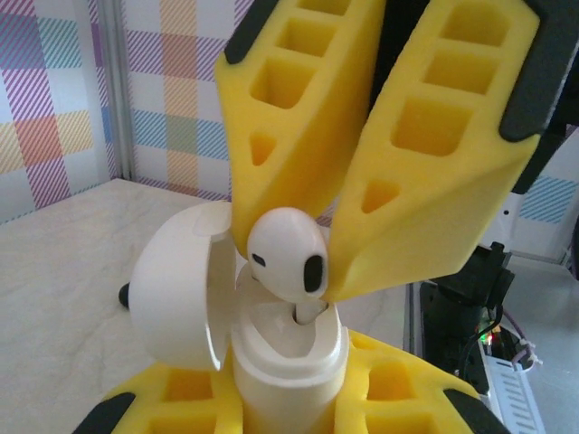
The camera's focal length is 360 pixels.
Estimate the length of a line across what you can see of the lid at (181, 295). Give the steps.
Real span ≈ 2.6 cm
Opposite edges: (179, 367), (184, 210)
Span in the image = √((184 - 179)² + (367 - 210)²) = 157 px
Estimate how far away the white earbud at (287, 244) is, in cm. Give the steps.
Real span ≈ 1.5 cm
Opposite edges: (287, 208), (287, 301)
Span in the image = 301 - 208 = 93 px
Depth = focal length × real span / span in the image = 360 × 1.5 / 93 = 5.8 cm
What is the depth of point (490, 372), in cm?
43.3
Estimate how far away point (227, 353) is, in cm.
6.3
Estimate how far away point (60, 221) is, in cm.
66.4
